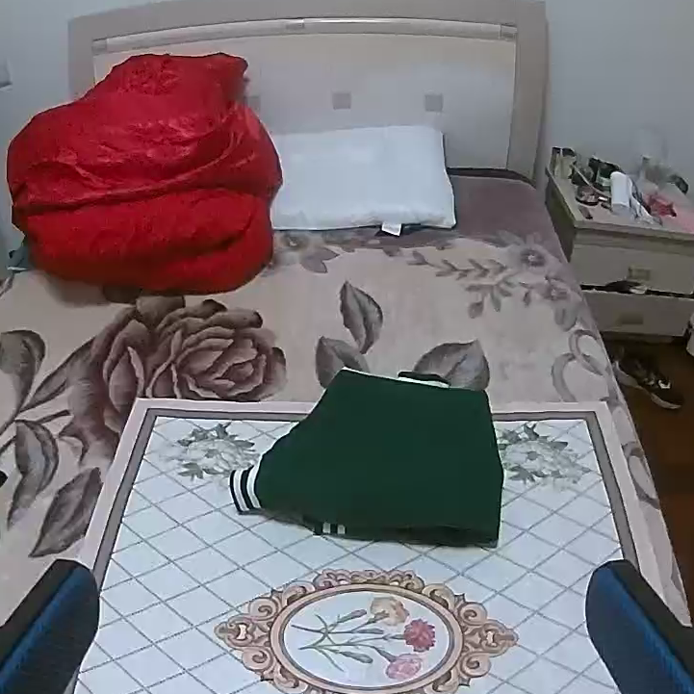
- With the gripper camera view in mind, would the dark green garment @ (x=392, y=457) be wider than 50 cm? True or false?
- False.
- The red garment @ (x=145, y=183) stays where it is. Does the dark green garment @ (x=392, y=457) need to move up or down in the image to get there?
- Up.
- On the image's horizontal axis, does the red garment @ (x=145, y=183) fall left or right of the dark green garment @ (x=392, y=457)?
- Left.
